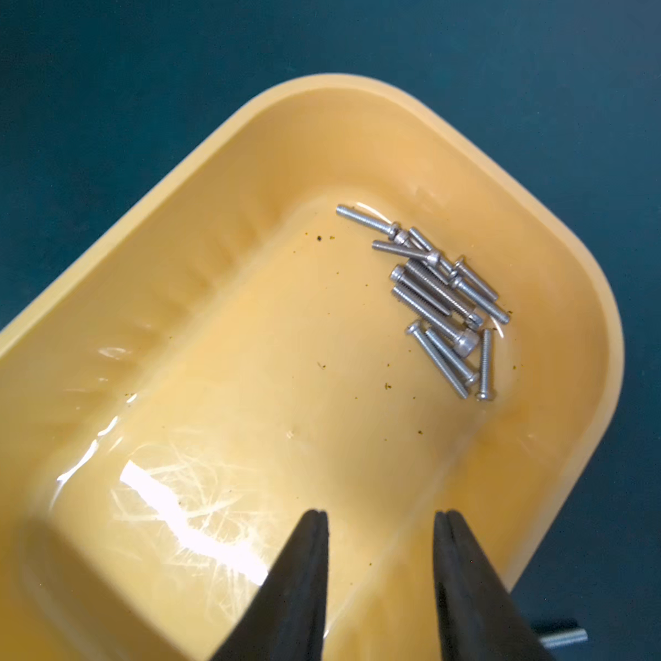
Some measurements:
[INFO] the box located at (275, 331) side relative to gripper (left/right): left
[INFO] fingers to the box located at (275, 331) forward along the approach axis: 10.5 cm
